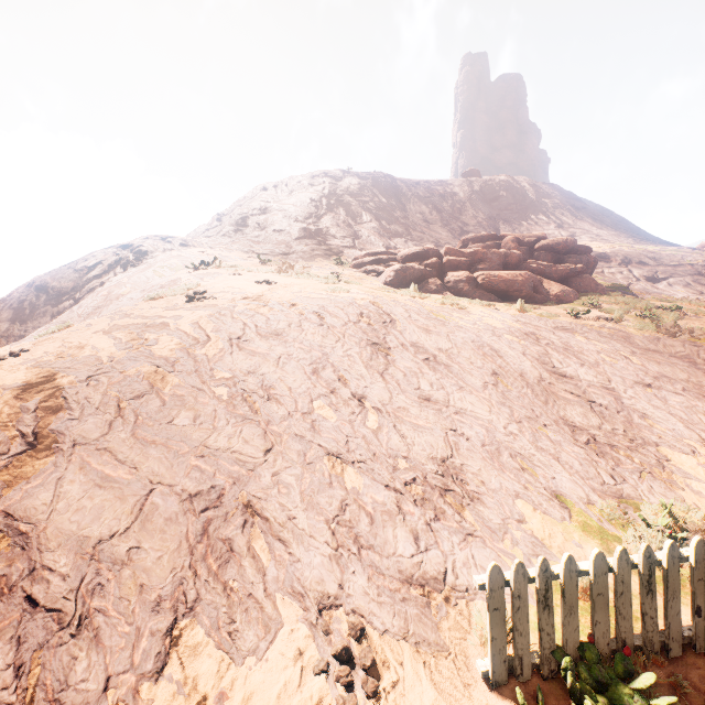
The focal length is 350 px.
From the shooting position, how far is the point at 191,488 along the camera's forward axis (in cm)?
398

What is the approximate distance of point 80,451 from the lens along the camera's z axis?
4.04m

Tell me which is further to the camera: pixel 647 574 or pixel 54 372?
pixel 54 372

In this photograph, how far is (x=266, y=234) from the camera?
28.4 metres

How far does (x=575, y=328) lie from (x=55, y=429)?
13.0 m

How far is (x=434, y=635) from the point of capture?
324 centimetres

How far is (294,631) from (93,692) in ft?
4.78

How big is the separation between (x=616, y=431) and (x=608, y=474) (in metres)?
1.60

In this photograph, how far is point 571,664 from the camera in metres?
2.59

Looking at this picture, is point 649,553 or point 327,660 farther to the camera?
point 649,553

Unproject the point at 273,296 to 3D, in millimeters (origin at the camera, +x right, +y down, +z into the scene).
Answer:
(-2096, -1481, 9383)

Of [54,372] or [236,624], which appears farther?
[54,372]

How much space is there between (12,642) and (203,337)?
4913mm

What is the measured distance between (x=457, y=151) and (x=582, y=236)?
36557mm

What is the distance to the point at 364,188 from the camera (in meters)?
37.6

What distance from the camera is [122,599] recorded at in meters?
2.99

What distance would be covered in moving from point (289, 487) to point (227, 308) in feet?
17.2

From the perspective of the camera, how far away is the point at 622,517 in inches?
205

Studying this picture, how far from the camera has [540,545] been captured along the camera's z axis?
4.36 metres

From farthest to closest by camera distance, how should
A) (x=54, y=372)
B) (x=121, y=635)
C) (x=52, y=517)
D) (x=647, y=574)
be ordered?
1. (x=54, y=372)
2. (x=52, y=517)
3. (x=647, y=574)
4. (x=121, y=635)

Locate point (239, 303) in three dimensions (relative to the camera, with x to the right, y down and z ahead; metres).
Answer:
(-2.81, -1.22, 8.76)

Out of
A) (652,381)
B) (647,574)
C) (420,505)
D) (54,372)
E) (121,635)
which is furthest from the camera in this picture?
(652,381)

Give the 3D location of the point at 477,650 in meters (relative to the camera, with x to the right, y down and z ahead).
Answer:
(1.12, 2.68, 3.17)
